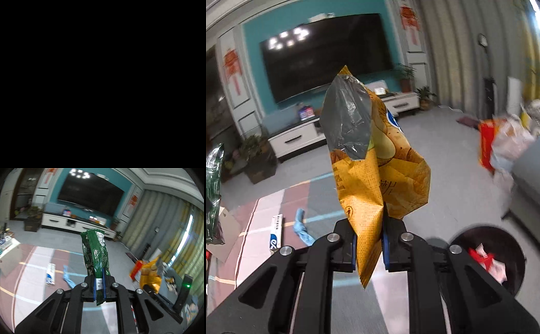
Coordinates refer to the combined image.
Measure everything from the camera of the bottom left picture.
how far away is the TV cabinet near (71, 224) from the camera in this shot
1.78 meters.
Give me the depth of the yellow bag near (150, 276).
0.19 meters.
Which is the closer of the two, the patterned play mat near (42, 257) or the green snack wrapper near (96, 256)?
The green snack wrapper.
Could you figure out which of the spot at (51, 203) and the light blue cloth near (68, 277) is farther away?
The spot at (51, 203).
